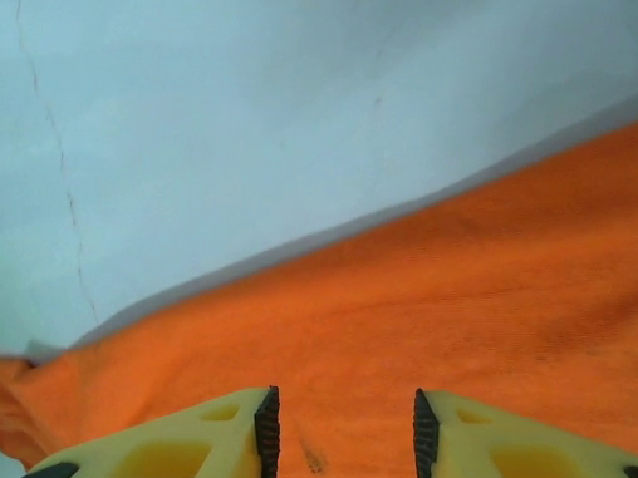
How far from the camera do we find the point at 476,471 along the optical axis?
0.202 ft

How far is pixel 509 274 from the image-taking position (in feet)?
0.428

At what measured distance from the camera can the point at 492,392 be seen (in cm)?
14.9

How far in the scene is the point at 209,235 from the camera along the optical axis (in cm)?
19.7

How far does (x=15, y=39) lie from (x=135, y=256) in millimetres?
107

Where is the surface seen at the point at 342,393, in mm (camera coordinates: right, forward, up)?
(9, 187, -58)

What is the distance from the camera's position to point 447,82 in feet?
0.398

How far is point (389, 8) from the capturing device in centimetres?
12.2

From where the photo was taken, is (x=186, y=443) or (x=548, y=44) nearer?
(x=186, y=443)

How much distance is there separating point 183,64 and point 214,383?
143 millimetres

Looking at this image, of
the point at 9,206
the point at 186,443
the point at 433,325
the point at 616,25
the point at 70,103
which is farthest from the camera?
the point at 9,206

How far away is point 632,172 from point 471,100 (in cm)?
4.0

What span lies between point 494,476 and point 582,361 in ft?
0.276

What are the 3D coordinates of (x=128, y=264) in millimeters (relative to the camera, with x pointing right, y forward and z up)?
(-91, 239, -12)

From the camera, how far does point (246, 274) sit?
0.194 m

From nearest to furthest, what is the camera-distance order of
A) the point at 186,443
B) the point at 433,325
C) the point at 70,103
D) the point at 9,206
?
the point at 186,443 → the point at 433,325 → the point at 70,103 → the point at 9,206

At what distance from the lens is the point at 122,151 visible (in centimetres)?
20.7

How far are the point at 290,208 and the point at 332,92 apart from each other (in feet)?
0.143

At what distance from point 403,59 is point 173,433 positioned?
3.97 inches

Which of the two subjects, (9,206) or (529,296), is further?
(9,206)

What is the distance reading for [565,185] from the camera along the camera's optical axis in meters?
0.114

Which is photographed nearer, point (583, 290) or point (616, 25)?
point (616, 25)

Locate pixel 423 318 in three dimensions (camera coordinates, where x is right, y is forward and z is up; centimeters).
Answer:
(3.3, 15.3, -2.5)
